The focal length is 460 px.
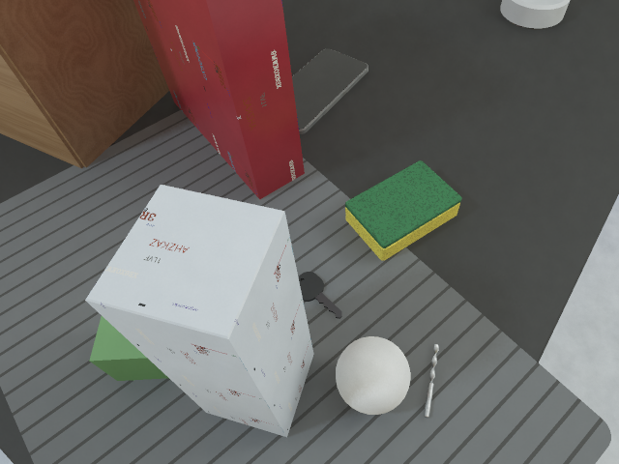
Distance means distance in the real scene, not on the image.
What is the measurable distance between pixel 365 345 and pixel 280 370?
78mm

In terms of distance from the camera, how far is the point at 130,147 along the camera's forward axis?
55.1 centimetres

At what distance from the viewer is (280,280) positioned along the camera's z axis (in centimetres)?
24.6

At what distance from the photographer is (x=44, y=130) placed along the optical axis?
0.505 metres

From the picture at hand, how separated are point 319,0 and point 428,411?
0.613m

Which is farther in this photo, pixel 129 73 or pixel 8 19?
pixel 129 73

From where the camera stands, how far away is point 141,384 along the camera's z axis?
0.389 metres

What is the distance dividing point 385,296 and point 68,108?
0.373m

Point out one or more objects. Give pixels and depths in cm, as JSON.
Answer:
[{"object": "sponge", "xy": [401, 209], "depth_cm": 43.4}, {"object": "box", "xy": [214, 304], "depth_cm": 19.9}, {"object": "key", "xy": [315, 291], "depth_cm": 42.0}, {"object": "phone", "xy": [324, 85], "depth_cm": 57.8}]

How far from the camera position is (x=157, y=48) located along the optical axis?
20.09 inches

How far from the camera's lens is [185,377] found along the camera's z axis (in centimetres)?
28.1

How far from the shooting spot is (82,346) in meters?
0.413

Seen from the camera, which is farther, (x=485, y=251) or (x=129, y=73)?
(x=129, y=73)

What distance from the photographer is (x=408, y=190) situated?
0.446 metres

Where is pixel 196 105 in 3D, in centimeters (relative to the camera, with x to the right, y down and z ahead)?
(-11.9, -13.4, 49.9)

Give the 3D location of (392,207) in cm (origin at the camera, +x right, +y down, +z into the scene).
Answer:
(7.9, -2.4, 43.6)

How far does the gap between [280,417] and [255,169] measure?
23.6cm
